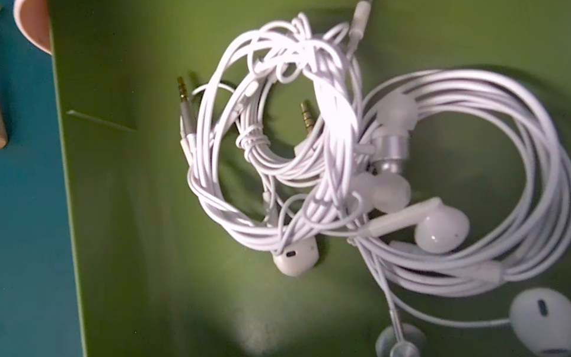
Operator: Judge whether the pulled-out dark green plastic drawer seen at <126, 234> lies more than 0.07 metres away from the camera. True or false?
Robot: True
